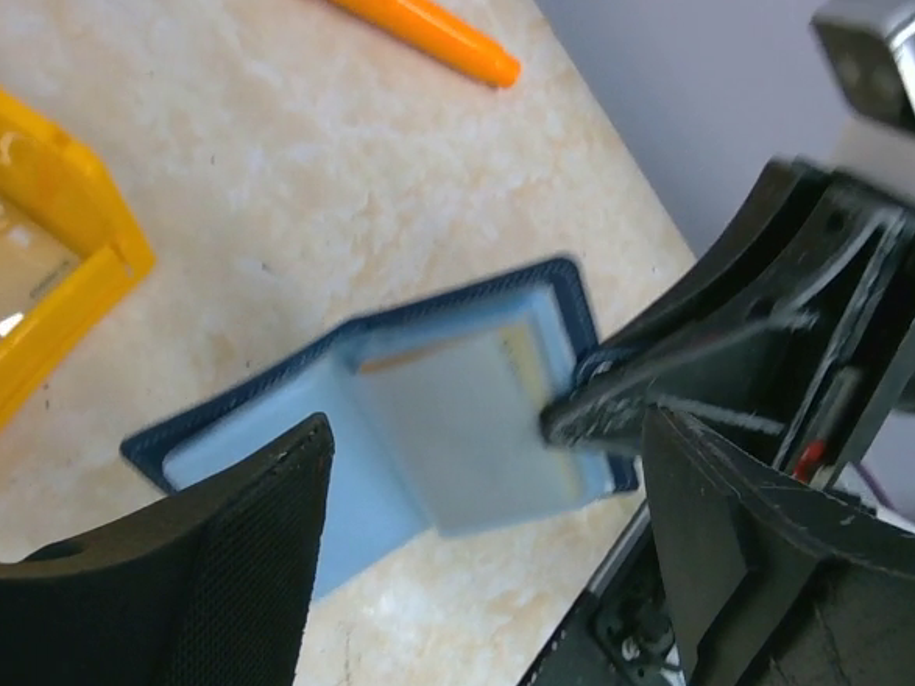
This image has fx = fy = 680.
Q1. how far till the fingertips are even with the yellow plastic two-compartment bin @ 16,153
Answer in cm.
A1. It's 16.1 cm.

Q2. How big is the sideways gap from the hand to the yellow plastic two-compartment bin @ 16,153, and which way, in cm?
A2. 20.6 cm to the left or so.

